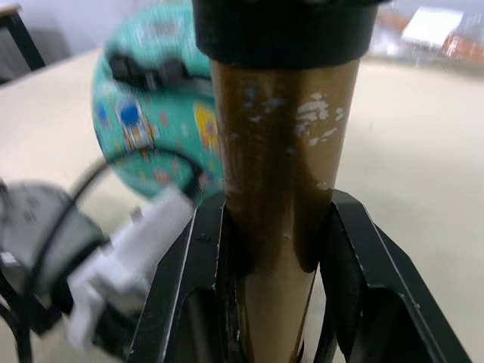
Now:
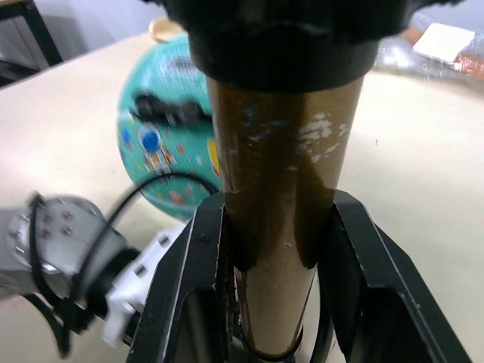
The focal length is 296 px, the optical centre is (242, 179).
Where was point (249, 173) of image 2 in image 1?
on the gripper
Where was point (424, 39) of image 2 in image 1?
[412, 24]
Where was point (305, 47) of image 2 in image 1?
on the gripper
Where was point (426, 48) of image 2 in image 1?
[415, 33]
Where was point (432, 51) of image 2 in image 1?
[421, 35]
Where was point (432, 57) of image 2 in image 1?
[421, 43]
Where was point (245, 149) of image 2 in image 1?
on the gripper
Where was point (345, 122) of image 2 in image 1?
on the gripper
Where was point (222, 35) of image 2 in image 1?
on the gripper
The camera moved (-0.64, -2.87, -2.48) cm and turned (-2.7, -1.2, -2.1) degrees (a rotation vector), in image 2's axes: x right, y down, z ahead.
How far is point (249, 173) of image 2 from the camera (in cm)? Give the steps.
Same point in image 1: it moves with the camera, so can't triangulate
Estimated depth ≈ 5.8 cm
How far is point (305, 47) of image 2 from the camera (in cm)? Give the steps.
Same point in image 1: it moves with the camera, so can't triangulate
Estimated depth ≈ 4.7 cm
